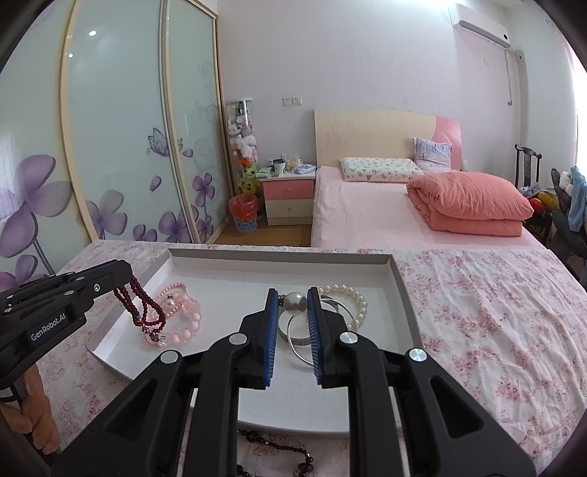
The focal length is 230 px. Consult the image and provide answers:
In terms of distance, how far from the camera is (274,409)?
0.145m

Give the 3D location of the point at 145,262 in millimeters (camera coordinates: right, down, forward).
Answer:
(-268, 45, 346)

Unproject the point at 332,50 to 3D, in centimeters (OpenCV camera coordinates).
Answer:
(36.1, -171.1, 151.2)

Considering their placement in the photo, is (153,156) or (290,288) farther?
(153,156)

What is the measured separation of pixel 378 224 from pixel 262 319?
3.466ft

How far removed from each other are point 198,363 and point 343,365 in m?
0.049

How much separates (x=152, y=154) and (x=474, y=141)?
287.1 cm

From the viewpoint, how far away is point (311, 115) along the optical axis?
185.6 cm

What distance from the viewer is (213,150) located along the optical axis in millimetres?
1825

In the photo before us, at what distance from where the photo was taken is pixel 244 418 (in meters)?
0.136

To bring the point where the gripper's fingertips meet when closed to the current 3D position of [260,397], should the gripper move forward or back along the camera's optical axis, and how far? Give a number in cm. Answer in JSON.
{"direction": "forward", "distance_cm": 2.5}

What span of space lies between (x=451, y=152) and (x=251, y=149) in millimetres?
1918

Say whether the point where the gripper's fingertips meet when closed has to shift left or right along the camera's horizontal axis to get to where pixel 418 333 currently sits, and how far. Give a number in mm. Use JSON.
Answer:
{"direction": "right", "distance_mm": 107}

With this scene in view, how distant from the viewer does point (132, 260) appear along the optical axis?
355mm

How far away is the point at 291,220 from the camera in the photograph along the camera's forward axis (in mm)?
2010

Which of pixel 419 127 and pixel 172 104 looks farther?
pixel 419 127

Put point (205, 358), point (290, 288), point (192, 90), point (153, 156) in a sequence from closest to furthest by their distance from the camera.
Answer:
1. point (205, 358)
2. point (290, 288)
3. point (153, 156)
4. point (192, 90)

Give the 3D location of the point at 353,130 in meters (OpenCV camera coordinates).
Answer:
(0.543, -0.963, 1.806)

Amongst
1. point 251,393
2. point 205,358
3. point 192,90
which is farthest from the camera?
point 192,90

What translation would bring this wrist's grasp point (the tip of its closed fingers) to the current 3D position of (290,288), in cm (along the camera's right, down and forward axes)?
(-0.4, 2.5, 14.2)

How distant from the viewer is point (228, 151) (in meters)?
2.074

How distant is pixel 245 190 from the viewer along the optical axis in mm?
2064

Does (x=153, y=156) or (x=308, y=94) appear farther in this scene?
(x=308, y=94)

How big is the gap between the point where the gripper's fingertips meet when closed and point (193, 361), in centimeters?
7.4

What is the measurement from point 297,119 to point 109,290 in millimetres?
2113

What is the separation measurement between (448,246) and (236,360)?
1.050m

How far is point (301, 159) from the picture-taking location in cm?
206.9
